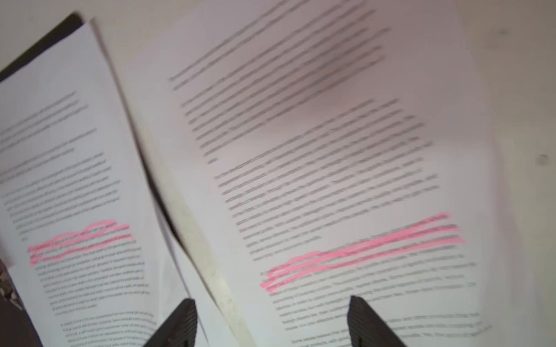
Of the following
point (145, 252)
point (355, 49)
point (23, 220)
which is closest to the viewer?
point (355, 49)

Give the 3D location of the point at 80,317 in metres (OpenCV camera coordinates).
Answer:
(-0.217, 0.148, 0.244)

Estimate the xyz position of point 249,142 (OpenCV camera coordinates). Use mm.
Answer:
(-22, -22, 173)

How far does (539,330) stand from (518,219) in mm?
78

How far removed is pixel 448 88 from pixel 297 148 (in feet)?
0.318

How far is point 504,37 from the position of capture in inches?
5.29

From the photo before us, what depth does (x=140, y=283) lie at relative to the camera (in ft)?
0.715

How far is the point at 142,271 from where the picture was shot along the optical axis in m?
0.215

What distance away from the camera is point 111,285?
0.225 metres

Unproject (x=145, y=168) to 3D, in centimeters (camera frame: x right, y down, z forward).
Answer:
(-11.2, -0.3, 19.3)

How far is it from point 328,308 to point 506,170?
15.0 centimetres

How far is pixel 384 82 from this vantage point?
0.490 ft

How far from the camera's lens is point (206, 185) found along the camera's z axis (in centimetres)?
18.6

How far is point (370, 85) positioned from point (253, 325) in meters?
0.205

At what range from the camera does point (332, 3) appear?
5.77 inches

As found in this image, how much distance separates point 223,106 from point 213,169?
4.6 cm

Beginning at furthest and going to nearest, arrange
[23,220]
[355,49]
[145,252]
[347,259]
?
[23,220], [145,252], [347,259], [355,49]

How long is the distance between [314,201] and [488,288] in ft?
0.426

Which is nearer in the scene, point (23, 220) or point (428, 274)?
point (428, 274)

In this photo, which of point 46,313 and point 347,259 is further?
point 46,313

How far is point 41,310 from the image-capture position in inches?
10.03

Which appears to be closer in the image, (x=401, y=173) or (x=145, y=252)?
(x=401, y=173)

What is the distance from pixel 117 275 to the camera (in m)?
0.221
